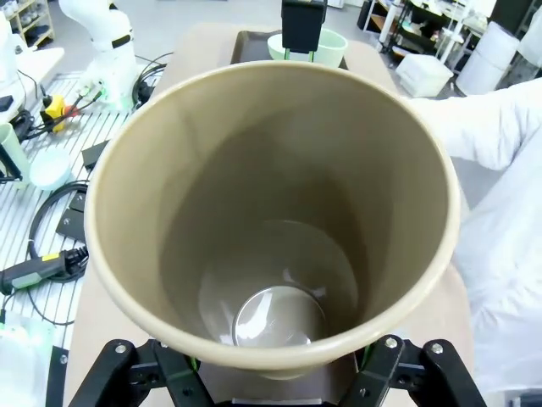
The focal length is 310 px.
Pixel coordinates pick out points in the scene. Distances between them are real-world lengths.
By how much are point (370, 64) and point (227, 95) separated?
2.669ft

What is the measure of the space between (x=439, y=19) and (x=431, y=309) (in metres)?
2.765

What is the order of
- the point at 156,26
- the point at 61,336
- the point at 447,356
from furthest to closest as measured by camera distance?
the point at 156,26
the point at 61,336
the point at 447,356

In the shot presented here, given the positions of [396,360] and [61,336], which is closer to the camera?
[396,360]

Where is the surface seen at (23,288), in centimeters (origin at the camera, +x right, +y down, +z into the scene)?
(-51.8, 16.1, 46.6)

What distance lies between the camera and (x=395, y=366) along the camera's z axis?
8.6 centimetres

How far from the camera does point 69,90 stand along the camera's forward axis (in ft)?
2.578

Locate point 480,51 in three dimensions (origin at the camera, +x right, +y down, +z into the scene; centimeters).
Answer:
(191.5, -148.0, 212.8)

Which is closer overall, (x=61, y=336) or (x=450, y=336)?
(x=450, y=336)

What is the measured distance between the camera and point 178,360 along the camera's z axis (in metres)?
0.088

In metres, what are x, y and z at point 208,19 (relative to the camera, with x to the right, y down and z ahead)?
(-0.672, -1.943, 2.659)

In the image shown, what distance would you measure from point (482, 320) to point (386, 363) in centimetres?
45.6

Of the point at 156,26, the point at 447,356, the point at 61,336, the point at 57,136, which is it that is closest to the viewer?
the point at 447,356

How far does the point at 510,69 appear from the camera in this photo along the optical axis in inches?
98.36

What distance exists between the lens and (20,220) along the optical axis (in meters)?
0.545

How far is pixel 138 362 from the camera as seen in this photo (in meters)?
0.088

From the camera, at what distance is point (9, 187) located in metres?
0.581

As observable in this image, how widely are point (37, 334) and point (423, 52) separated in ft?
10.958

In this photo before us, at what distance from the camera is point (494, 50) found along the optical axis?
1.991 m

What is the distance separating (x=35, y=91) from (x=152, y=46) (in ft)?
6.238

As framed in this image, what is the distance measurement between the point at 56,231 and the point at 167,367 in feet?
2.054

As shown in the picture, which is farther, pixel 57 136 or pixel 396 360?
pixel 57 136

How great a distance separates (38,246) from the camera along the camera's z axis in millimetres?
522
